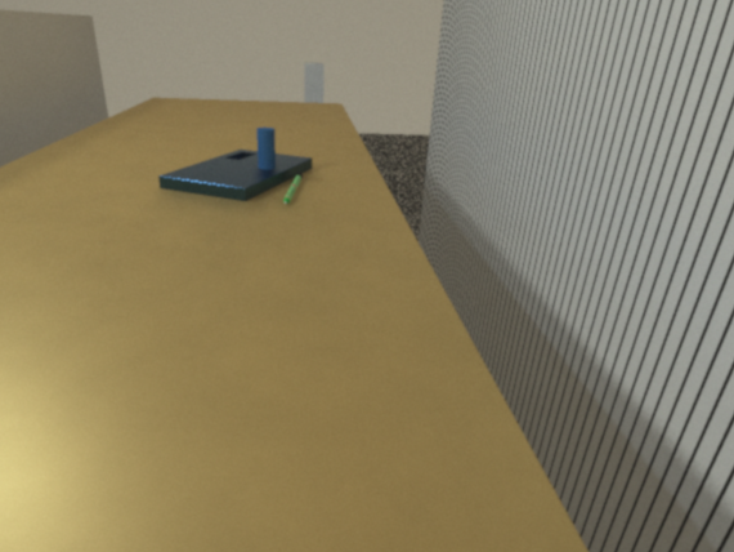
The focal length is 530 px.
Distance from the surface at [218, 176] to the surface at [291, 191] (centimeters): 11.0 cm
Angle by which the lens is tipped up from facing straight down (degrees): 66 degrees
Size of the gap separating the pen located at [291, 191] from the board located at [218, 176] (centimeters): 0.7 cm
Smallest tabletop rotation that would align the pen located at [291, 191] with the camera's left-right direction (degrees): 89 degrees
